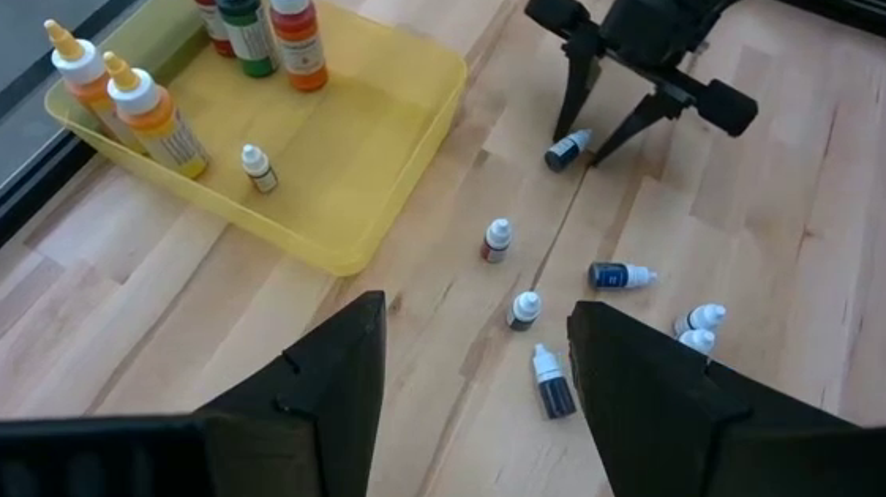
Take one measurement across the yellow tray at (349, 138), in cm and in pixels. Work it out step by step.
True size: about 26.3 cm
Edge pixels: (123, 25), (419, 177)
Apparent size = sqrt((419 - 123)^2 + (177 - 25)^2) = 333 px
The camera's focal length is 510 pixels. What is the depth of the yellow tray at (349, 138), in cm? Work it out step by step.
Depth = focal length * true size / apparent size = 510 * 26.3 / 333 = 40.3 cm
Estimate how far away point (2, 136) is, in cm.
141.4
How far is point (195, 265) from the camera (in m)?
0.374
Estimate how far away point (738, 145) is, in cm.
44.4
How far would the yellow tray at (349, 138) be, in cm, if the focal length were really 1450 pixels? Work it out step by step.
Depth = focal length * true size / apparent size = 1450 * 26.3 / 333 = 114.5 cm
